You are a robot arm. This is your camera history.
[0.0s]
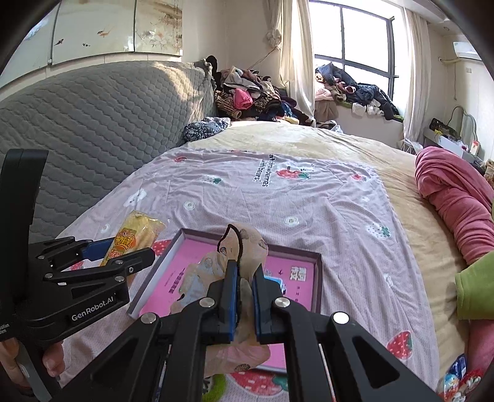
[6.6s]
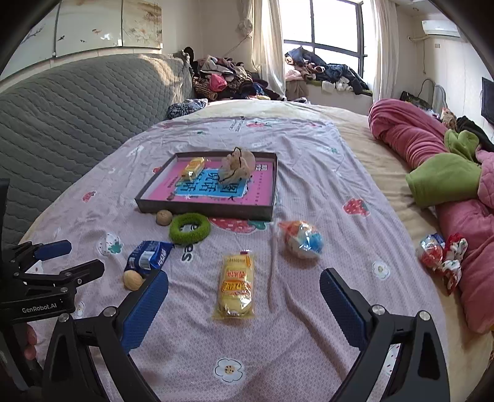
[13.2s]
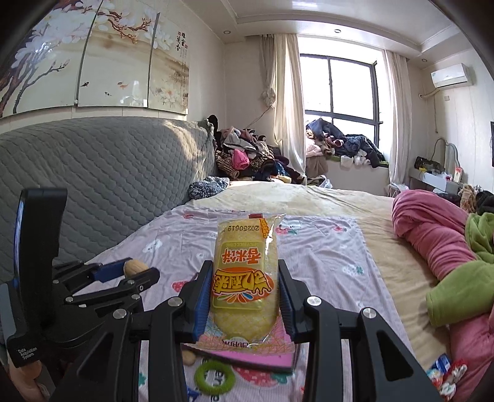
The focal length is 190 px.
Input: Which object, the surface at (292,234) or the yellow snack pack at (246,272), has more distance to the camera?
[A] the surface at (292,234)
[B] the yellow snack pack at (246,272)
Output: A
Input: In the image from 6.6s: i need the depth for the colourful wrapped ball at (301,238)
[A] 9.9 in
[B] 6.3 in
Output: A
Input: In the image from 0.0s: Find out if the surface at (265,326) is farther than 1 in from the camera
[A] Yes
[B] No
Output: A
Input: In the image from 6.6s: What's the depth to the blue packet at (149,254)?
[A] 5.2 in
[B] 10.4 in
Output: B
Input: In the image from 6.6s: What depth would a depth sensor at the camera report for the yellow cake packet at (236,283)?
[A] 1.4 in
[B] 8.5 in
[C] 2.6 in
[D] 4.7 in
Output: B
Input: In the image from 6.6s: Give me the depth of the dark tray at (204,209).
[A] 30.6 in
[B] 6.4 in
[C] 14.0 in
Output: C
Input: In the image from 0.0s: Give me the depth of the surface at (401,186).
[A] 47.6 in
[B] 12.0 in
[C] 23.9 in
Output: C
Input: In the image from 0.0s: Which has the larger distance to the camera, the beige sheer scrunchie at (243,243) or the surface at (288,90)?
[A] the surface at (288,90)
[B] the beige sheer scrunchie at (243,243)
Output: A
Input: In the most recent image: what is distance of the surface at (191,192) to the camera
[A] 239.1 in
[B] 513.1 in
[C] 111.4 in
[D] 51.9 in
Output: D
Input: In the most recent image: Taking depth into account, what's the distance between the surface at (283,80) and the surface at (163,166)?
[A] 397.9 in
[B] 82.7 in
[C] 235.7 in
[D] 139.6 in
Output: B
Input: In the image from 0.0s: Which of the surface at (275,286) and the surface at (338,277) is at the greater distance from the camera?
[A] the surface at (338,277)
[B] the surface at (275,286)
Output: A
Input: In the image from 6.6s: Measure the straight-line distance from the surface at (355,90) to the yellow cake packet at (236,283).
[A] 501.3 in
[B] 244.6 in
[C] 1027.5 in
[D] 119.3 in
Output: D
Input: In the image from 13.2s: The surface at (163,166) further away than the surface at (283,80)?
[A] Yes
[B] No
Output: B
